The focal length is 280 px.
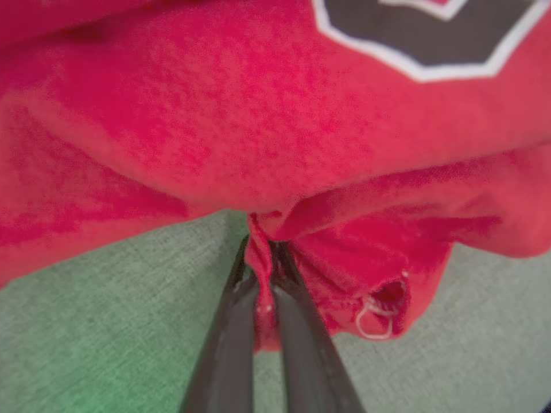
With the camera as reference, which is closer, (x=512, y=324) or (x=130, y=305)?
(x=130, y=305)

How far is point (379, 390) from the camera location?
9.7cm

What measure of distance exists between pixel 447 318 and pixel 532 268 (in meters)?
0.041

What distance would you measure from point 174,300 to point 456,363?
101 mm

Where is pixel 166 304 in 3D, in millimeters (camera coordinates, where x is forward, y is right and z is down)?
(80, -31, 28)

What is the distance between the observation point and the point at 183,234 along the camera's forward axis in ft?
0.263

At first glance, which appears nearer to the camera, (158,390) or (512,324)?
(158,390)

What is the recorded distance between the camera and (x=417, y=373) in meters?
0.098

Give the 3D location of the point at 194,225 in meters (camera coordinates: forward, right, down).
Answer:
(0.083, -0.024, 0.005)

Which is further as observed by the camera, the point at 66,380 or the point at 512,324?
the point at 512,324

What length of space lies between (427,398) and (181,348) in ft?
0.289

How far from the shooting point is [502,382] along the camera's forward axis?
10.7 centimetres

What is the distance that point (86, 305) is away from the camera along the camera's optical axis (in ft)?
0.251

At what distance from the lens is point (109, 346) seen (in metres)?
0.078

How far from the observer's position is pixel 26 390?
0.075m

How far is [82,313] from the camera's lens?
7.7 cm

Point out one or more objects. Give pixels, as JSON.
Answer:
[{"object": "garment", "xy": [220, 125]}]
